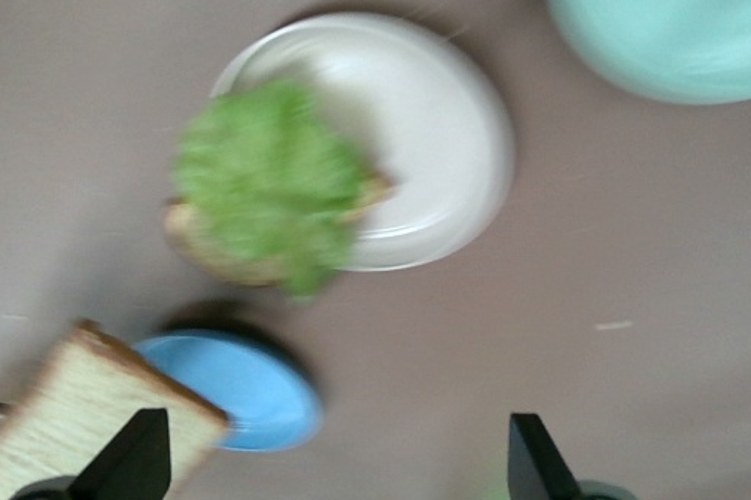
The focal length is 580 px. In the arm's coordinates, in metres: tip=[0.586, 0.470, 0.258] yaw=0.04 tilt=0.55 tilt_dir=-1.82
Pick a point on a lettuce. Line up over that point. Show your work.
Lettuce: pixel (274, 182)
Where the gripper would land: (427, 71)
Error right in the picture ≈ -0.091 m
Error up in the picture ≈ -0.059 m
Picture right, in the arm's axes = (cos(yaw), sin(yaw)) = (cos(0.04), sin(0.04)) = (0.999, 0.040)
Picture up, in the arm's axes = (-sin(yaw), cos(yaw)) = (-0.040, 0.999)
Move = error right × picture right + error up × picture up = -0.091 × (0.999, 0.040) + (-0.059) × (-0.040, 0.999) = (-0.089, -0.063) m
New position = tip + move = (0.586, 0.470) + (-0.089, -0.063) = (0.497, 0.407) m
Length of the move = √((-0.089)² + (-0.063)²) = 0.109 m
Already lined up (within 0.02 m)? 0.109 ≥ 0.02, so no
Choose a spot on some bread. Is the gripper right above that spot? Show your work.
Bread: pixel (91, 383)
Where the gripper would land: (427, 71)
Error right in the picture ≈ -0.222 m
Error up in the picture ≈ -0.195 m
Picture right, in the arm's axes = (cos(yaw), sin(yaw)) = (cos(0.04), sin(0.04)) = (0.999, 0.040)
Picture up, in the arm's axes = (-sin(yaw), cos(yaw)) = (-0.040, 0.999)
Move = error right × picture right + error up × picture up = -0.222 × (0.999, 0.040) + (-0.195) × (-0.040, 0.999) = (-0.214, -0.204) m
New position = tip + move = (0.586, 0.470) + (-0.214, -0.204) = (0.372, 0.266) m
Length of the move = √((-0.214)² + (-0.204)²) = 0.296 m
Lined up (within 0.02 m)? 0.296 ≥ 0.02, so no
